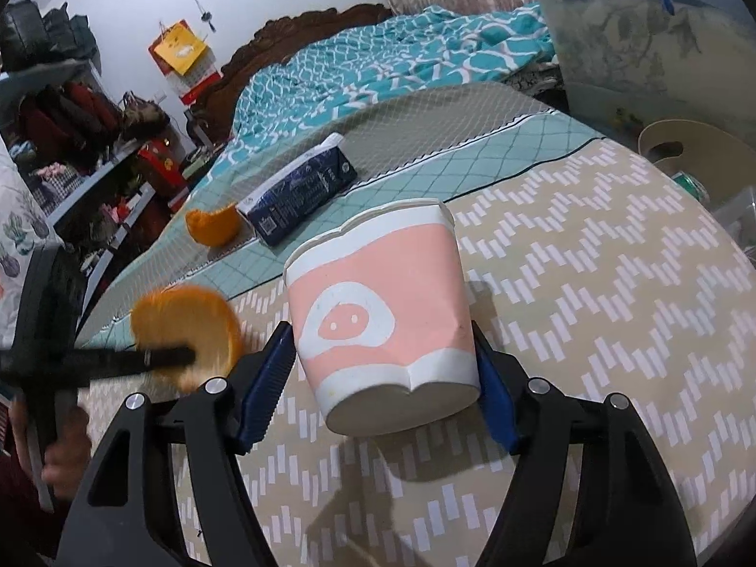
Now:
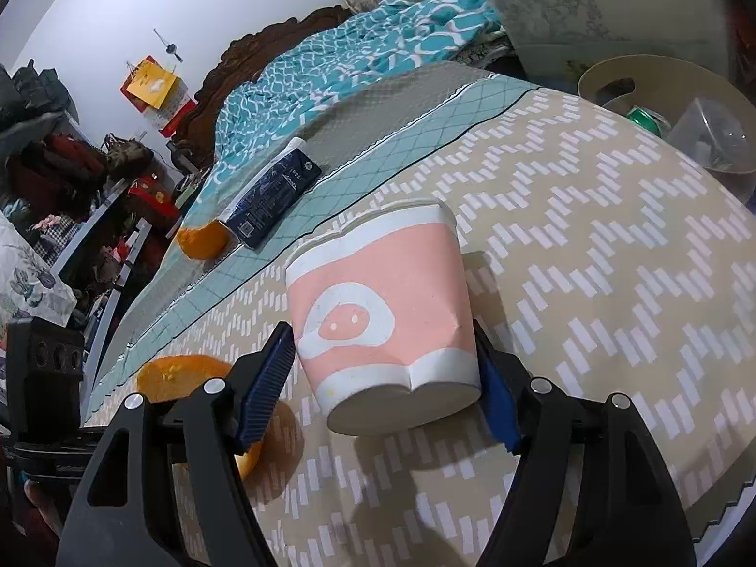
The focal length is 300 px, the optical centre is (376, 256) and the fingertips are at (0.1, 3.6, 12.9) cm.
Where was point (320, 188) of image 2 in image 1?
[356, 196]
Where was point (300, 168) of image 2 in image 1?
[336, 168]
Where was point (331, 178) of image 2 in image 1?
[369, 186]
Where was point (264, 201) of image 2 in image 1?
[293, 197]
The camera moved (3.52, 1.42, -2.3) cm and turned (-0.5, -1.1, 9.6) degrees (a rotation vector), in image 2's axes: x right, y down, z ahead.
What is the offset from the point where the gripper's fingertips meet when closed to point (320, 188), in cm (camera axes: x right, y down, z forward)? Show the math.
In image 1: (356, 196)
Lens distortion: small
Without the rotation = (356, 196) rotated by (0.5, 1.1, -9.6) degrees = (352, 197)
Parallax in x = 352 − 320 = 32 px
Pixels from centre = 352 − 376 = -24 px
Depth = (focal length × move right − pixels from centre × move ahead) ÷ parallax = (300 × 3.52 − (-24) × (-2.3)) ÷ 32 = (1056 − 55.2) ÷ 32 = 1000.8 ÷ 32 = 31.3 cm
Right of the camera ≈ -6.0 cm
Down from the camera ≈ -7.2 cm
Offset = (right, down, depth) − fingertips = (-6.0, -7.2, 31.3) − (0.1, 3.6, 12.9) = (-6.1, -10.8, 18.4) cm
Between the fingers? no
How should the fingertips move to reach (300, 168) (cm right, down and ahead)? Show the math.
In image 1: (336, 168)
Lens distortion: too large to triangulate
Depth by eye ≈ 31.8 cm
Right of the camera ≈ -8.6 cm
Down from the camera ≈ -9.9 cm
Offset = (right, down, depth) − fingertips = (-8.6, -9.9, 31.8) − (0.1, 3.6, 12.9) = (-8.7, -13.5, 18.9) cm
Between the fingers? no
